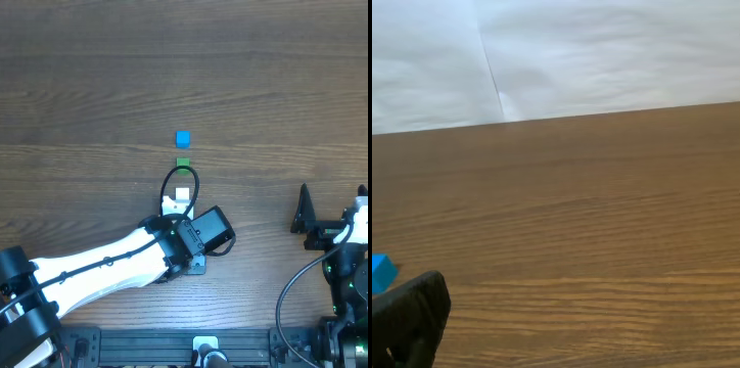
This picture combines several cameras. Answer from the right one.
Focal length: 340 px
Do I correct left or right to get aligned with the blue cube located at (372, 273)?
Easy: left.
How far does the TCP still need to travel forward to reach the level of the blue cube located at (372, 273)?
Estimated 159 mm.
